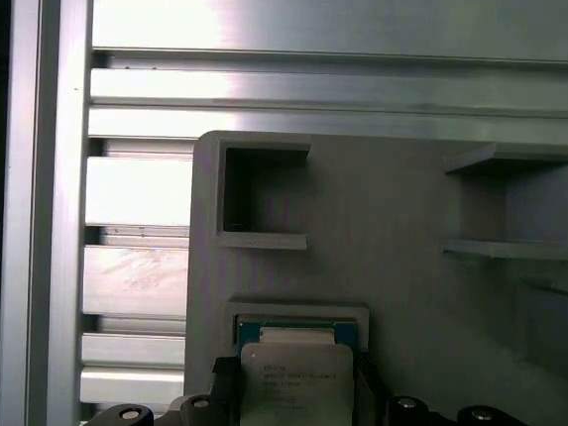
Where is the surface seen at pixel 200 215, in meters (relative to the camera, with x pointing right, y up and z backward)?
(-0.036, -0.001, -0.169)

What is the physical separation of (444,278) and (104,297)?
15.0cm

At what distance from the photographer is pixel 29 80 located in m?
0.173

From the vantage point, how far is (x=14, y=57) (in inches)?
6.82

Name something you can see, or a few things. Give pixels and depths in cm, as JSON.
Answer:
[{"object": "cpu", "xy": [296, 391], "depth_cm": 14.5}]

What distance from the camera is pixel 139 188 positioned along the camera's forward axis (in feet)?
0.575

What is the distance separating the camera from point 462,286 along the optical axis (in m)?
0.170

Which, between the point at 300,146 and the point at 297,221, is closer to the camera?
the point at 300,146

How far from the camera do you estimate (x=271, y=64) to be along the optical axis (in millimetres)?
178

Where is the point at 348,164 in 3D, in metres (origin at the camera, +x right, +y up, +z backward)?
(0.028, 0.021, -0.170)

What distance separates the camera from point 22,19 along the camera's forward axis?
17.4 centimetres

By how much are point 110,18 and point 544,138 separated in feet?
0.667

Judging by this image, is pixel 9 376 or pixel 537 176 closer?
pixel 537 176

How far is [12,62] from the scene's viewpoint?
0.174m

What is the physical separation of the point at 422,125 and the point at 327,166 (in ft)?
0.159

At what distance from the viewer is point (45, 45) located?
0.175m

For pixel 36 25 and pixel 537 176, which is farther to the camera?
pixel 36 25

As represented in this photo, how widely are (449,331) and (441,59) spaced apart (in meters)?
0.120
